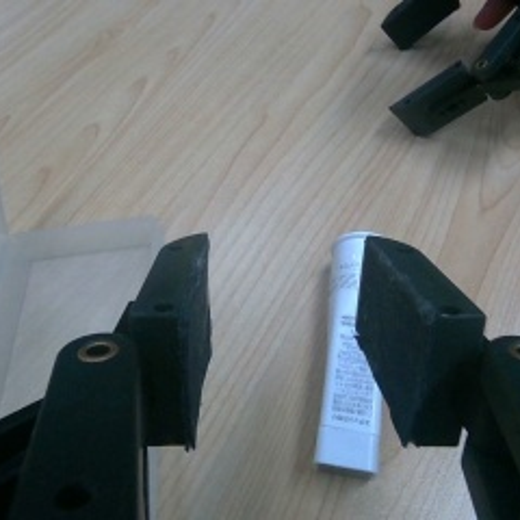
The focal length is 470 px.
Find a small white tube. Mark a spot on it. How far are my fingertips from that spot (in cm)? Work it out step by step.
Where the fingertips would meet: pixel (285, 287), depth: about 11.2 cm
Small white tube: pixel (352, 401), depth: about 15.5 cm
Ahead = object depth - fingertip depth = 15.5 - 11.2 = 4.3 cm
Right of the fingertips: about 2.6 cm
Down from the fingertips: about 4.0 cm
Straight-line distance = sqrt(ahead^2 + right^2 + down^2) = sqrt(4.3^2 + 2.6^2 + 4.0^2) = 6.4 cm
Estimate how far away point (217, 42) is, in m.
0.32
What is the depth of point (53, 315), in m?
0.21
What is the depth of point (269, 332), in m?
0.19
